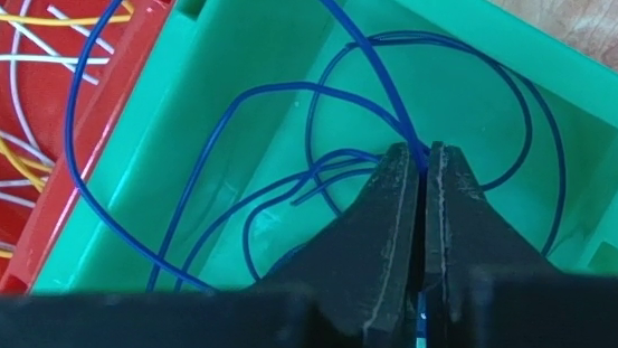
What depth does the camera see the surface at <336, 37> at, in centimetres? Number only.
24.1

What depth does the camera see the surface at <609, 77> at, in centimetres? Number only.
14.1

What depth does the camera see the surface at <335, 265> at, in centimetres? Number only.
8.9

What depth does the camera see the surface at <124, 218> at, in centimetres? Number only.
19.5

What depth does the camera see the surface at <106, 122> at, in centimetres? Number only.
18.7

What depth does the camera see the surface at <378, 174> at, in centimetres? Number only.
12.8

